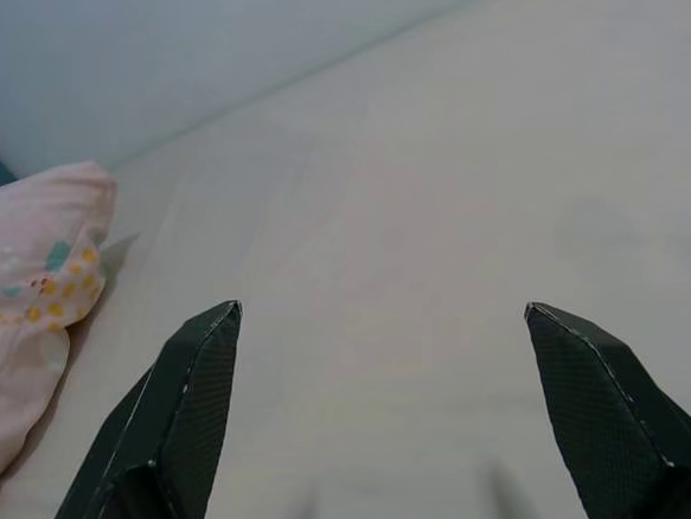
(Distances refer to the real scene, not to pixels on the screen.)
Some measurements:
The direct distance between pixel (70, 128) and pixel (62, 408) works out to 666 mm.
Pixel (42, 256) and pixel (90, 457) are 436 mm apart.
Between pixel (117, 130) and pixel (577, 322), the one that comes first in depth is pixel (577, 322).
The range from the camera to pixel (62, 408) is 385 mm.
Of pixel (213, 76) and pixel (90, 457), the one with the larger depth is pixel (213, 76).
